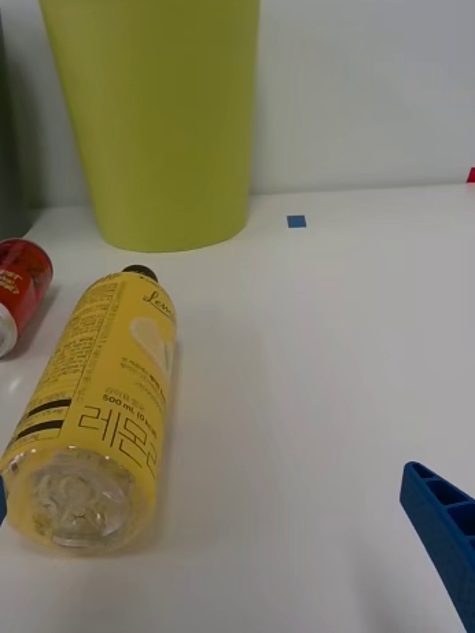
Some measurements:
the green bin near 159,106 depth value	44.9 cm
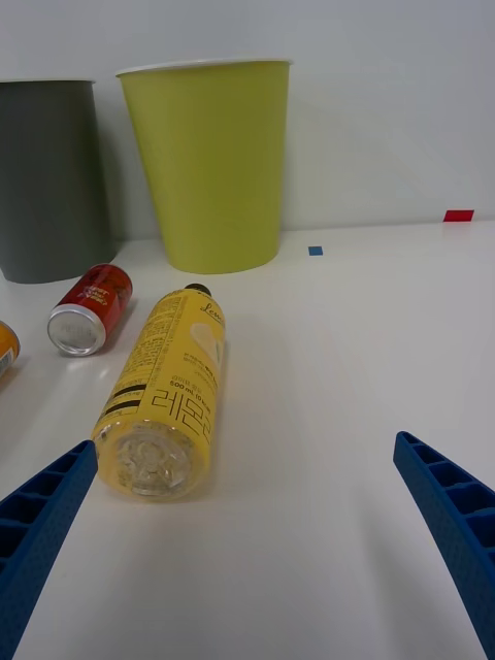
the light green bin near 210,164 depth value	44.8 cm
